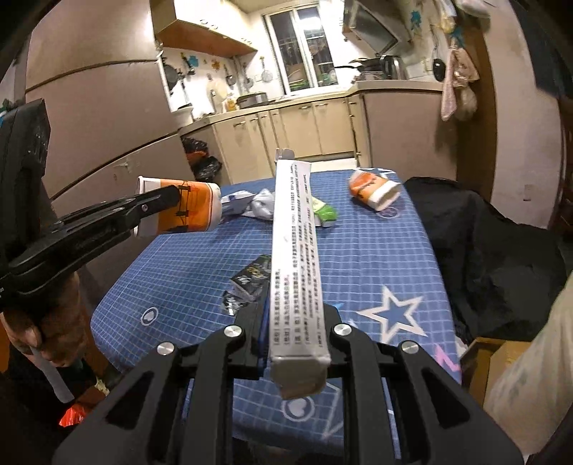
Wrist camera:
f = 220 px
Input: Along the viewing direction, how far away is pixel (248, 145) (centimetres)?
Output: 147.6 cm.
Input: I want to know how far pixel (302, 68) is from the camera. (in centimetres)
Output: 233.9 cm.
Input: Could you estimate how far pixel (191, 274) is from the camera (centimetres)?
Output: 33.2 cm.
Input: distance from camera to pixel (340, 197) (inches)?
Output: 17.1 in.
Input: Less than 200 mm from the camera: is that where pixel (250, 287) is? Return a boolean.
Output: False
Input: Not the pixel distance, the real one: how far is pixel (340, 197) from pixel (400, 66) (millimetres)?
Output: 1219 mm.
